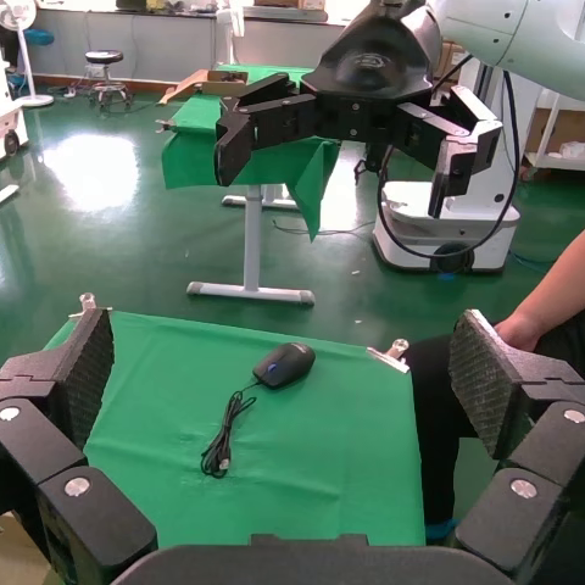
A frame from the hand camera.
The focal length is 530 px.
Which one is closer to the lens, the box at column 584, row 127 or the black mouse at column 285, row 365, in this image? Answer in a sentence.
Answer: Checking the box at column 584, row 127 against the black mouse at column 285, row 365, the one with less depth is the black mouse.
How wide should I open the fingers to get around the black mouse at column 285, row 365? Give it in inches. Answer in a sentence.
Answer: The black mouse at column 285, row 365 is approximately 2.4 in in width.
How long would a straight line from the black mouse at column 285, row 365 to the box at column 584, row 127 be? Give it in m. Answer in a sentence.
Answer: The box at column 584, row 127 lies at a distance from the black mouse at column 285, row 365 of about 3.673 m.
